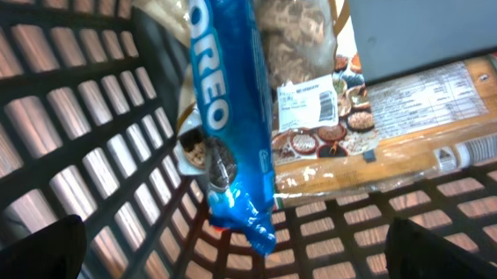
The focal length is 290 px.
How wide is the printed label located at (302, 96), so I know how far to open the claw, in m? 0.045m
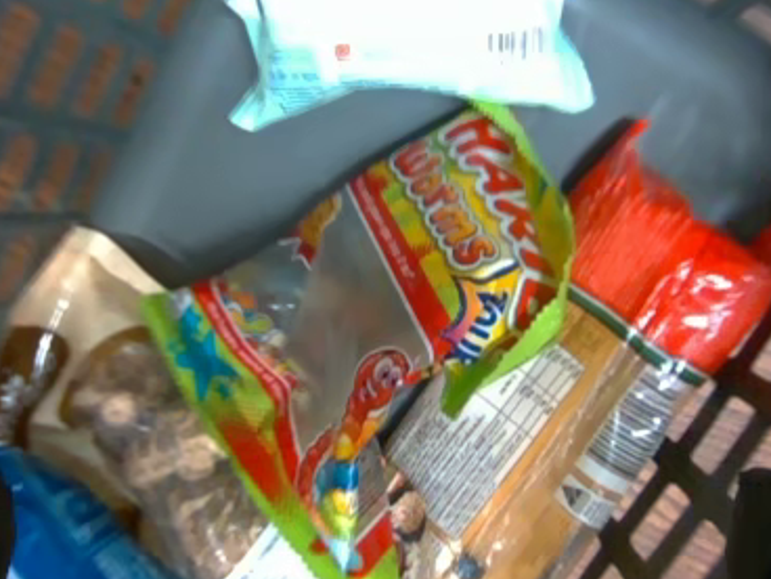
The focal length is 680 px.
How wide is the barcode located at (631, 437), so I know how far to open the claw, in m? 0.017m
